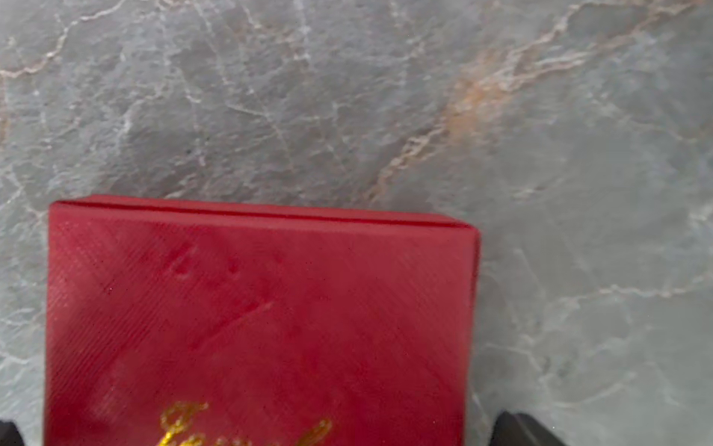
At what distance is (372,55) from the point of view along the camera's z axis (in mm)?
114

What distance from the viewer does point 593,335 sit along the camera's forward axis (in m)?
0.125

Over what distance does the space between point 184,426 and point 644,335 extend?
9.9cm

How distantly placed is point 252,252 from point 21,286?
6.4 centimetres

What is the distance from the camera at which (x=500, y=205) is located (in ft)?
0.395

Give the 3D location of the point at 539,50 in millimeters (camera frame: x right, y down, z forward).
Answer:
(39, -36, 118)

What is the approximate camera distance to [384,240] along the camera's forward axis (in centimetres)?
9.8

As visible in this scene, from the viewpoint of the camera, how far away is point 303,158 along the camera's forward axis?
11.5cm

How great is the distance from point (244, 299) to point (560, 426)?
7.6 cm

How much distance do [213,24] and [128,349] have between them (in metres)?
0.069

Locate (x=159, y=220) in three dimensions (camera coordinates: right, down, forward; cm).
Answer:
(-3.9, 0.0, 9.4)

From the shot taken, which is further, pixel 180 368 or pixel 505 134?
pixel 505 134

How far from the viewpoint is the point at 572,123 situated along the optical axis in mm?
120

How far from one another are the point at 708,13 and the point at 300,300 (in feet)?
0.343

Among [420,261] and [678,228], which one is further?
[678,228]

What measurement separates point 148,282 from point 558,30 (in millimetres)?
102

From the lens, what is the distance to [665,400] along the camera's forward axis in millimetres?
128

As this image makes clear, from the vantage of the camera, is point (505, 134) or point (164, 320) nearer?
point (164, 320)

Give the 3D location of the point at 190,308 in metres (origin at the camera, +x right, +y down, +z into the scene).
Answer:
(-0.033, 0.015, 0.095)

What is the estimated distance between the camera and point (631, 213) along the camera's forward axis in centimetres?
12.3

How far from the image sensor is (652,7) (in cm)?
11.9
